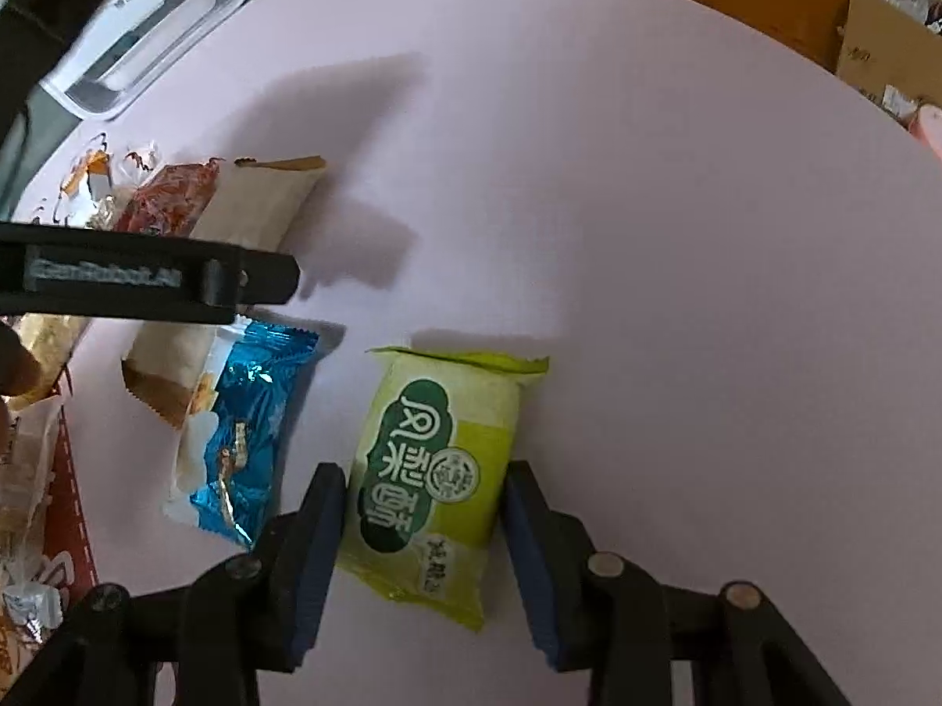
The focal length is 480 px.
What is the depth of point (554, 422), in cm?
13.2
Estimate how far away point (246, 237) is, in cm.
19.3
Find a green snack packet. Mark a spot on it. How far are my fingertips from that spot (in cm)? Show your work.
Where the fingertips would meet: at (425, 481), depth: about 12.9 cm
Green snack packet: at (440, 431), depth: about 11.3 cm
Ahead = object depth - fingertip depth = 11.3 - 12.9 = -1.6 cm
Right of the fingertips: about 0.3 cm
Down from the fingertips: about -1.7 cm
Straight-line distance = sqrt(ahead^2 + right^2 + down^2) = sqrt((-1.6)^2 + 0.3^2 + (-1.7)^2) = 2.4 cm
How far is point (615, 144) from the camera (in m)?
0.16
